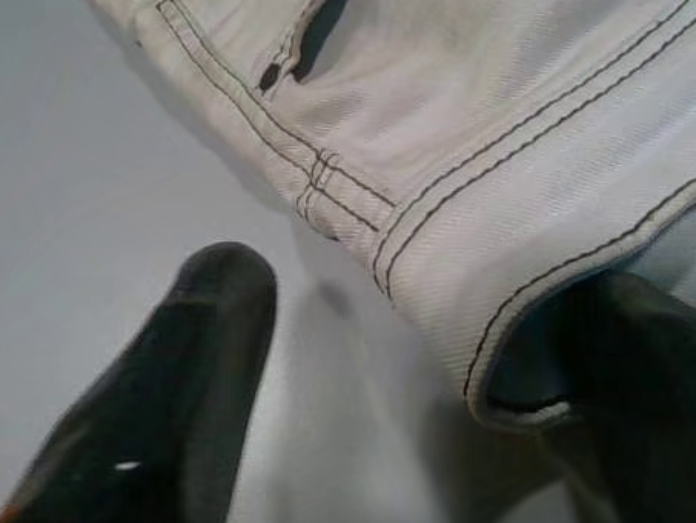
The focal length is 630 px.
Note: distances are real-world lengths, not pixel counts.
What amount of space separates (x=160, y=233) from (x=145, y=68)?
88 mm

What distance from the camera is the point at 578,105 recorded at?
4.50 inches

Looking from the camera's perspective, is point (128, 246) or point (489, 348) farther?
point (128, 246)

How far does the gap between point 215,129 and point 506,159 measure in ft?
0.320

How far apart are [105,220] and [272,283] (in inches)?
4.53

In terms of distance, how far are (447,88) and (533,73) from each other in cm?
1.9

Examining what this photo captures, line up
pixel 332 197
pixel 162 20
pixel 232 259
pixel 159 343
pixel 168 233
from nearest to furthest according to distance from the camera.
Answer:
1. pixel 159 343
2. pixel 232 259
3. pixel 332 197
4. pixel 168 233
5. pixel 162 20

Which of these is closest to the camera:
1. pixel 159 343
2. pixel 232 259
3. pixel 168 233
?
pixel 159 343

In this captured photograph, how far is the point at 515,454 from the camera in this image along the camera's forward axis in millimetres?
105

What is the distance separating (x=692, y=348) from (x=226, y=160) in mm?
138

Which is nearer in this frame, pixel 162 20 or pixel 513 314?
pixel 513 314

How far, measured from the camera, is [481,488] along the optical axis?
106 millimetres

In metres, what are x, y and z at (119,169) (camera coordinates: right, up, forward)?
(-0.075, 0.030, 0.208)

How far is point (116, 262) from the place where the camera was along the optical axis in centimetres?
18.4

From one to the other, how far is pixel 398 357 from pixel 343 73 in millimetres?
76

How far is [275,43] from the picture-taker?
17.1 cm

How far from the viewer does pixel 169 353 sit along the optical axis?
0.071m

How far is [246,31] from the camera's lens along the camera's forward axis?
0.188m

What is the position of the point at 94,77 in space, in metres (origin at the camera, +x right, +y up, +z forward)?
(-0.103, 0.074, 0.253)

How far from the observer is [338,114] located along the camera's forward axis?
5.92 inches

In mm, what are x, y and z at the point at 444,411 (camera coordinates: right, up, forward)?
(17, -27, 114)

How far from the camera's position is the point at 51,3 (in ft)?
1.053
